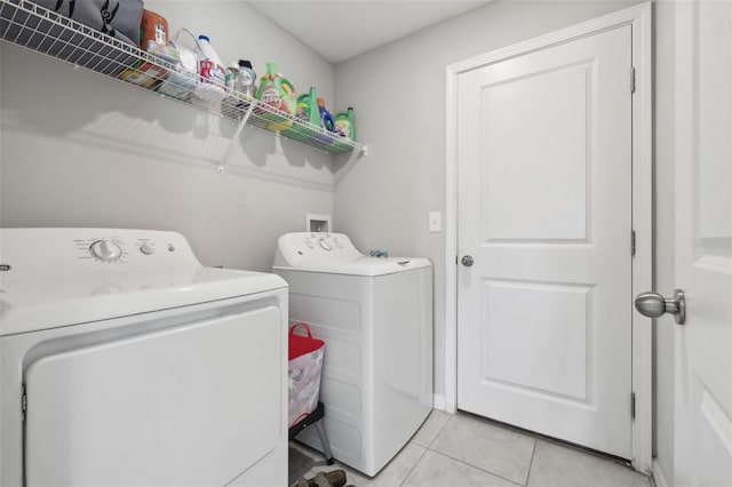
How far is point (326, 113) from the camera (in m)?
2.06
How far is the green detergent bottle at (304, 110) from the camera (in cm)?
191.9
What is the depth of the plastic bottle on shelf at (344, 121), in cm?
218.6
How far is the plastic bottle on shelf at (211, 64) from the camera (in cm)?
138.7
